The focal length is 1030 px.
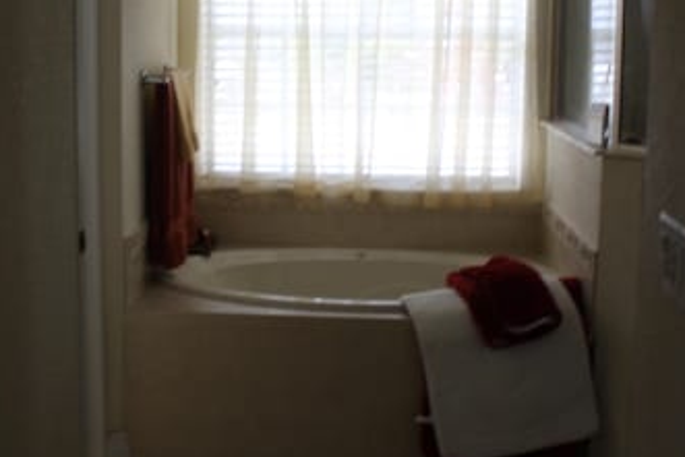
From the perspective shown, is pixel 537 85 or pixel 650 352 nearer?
pixel 650 352

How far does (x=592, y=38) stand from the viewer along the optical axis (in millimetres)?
3778

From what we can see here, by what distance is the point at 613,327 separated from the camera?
130 inches

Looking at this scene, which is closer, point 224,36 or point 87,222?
point 87,222

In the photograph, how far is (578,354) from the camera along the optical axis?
3338 mm

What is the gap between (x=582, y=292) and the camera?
11.4ft

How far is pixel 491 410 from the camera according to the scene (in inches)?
129

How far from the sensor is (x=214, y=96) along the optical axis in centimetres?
422

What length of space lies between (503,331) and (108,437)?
130 centimetres

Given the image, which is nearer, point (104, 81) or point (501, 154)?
point (104, 81)

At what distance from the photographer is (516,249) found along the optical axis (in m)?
4.40

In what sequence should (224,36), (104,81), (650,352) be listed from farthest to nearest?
(224,36) → (104,81) → (650,352)

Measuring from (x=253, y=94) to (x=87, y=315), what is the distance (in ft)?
4.66

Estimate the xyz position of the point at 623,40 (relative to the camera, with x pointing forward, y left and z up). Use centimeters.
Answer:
(338, -91, 61)

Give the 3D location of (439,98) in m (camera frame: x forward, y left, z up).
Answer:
(4.21, -0.40, 0.53)

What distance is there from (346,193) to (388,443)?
130 centimetres

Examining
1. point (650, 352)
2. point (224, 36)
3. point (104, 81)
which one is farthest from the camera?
point (224, 36)

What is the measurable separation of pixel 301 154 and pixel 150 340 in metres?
1.24

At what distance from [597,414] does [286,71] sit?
183 cm

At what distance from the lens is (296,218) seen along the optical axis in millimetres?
4390

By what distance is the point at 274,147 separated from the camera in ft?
14.1

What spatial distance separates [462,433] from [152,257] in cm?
122

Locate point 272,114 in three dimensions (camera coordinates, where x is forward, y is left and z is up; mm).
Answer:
(4253, 293, 474)
